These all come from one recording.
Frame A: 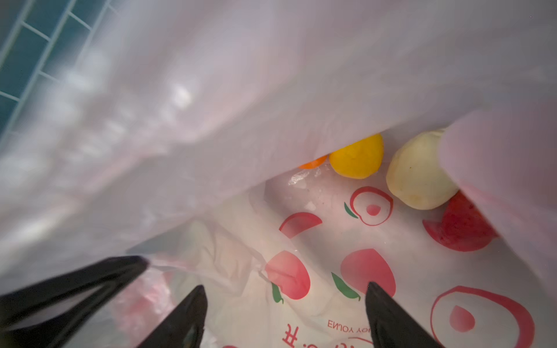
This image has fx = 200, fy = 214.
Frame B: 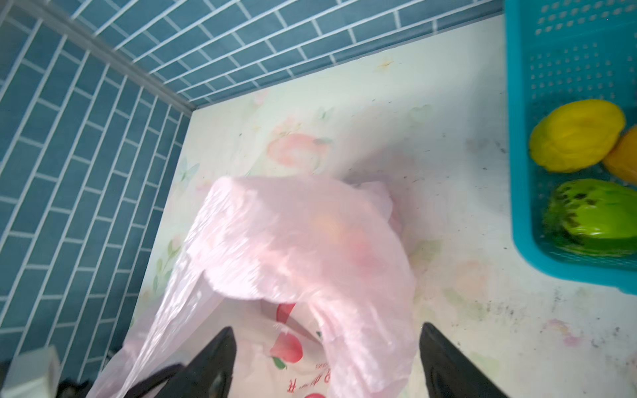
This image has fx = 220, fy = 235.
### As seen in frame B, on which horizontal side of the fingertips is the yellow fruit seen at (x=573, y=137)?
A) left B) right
B)

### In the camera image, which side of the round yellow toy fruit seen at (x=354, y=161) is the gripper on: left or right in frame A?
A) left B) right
A)

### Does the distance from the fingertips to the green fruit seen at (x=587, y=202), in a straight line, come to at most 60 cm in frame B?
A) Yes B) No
A)

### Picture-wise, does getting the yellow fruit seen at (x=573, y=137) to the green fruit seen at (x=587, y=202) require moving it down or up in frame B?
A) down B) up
A)

